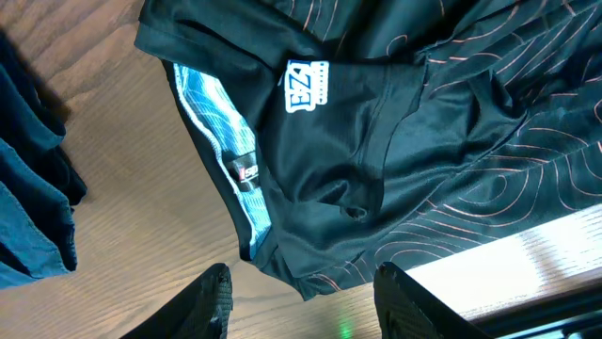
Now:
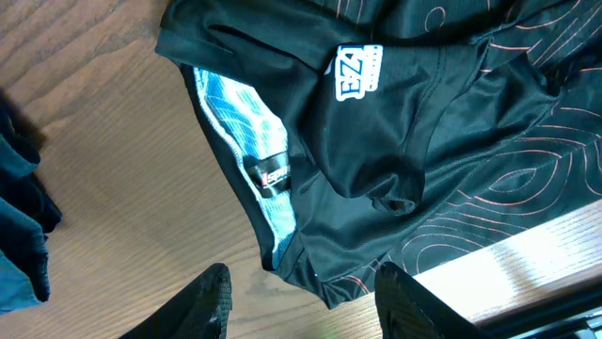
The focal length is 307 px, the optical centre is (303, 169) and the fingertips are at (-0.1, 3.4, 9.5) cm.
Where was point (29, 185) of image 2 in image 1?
[56, 158]
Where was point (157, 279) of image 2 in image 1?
[178, 254]
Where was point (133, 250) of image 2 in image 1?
[154, 225]
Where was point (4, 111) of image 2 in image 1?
[30, 83]
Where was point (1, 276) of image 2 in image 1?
[32, 244]
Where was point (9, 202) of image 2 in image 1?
[38, 174]
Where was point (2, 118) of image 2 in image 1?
[29, 90]
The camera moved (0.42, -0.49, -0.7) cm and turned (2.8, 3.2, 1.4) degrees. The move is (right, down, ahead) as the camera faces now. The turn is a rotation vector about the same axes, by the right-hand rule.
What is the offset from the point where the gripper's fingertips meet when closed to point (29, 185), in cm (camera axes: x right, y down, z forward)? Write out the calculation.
Match in image 1: (56, 158)
Lens distortion: small
With the camera's turn undone = (56, 158) rotated by (-2.8, -3.2, -1.4) degrees = (26, 179)
Disparity in y = 179 - 185 = -6 px, too small to triangulate
Depth by eye ≈ 23.7 cm
Right of the camera ≈ -21.5 cm
Down from the camera ≈ 1.3 cm
From the fingertips = (right, down, depth) - fingertips = (-21.5, 1.3, 23.7) - (-0.1, 3.4, 9.5) = (-21.4, -2.1, 14.2) cm
Between the fingers? no
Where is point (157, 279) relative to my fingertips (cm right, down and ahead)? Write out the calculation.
Match in image 1: (178, 254)
Lens distortion: small
With the camera's turn undone = (178, 254) rotated by (-2.8, -3.2, -1.4) degrees = (158, 276)
Disparity in y = 276 - 279 = -3 px, too small to triangulate
Depth by eye ≈ 29.5 cm
Right of the camera ≈ -14.2 cm
Down from the camera ≈ 10.6 cm
From the fingertips = (right, down, depth) - fingertips = (-14.2, 10.6, 29.5) - (-0.1, 3.4, 9.5) = (-14.1, 7.2, 20.0) cm
Between the fingers? no
